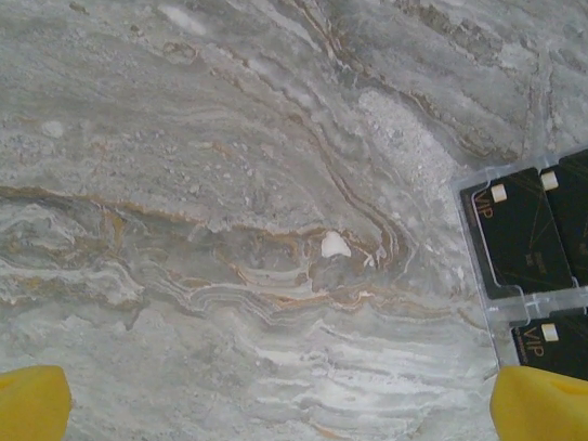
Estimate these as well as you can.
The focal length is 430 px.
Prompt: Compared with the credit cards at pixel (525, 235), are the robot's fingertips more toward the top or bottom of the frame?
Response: Bottom.

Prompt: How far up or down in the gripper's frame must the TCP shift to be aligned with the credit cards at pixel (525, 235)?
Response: 5.8 centimetres down.

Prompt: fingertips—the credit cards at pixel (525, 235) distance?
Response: 26.8 centimetres.

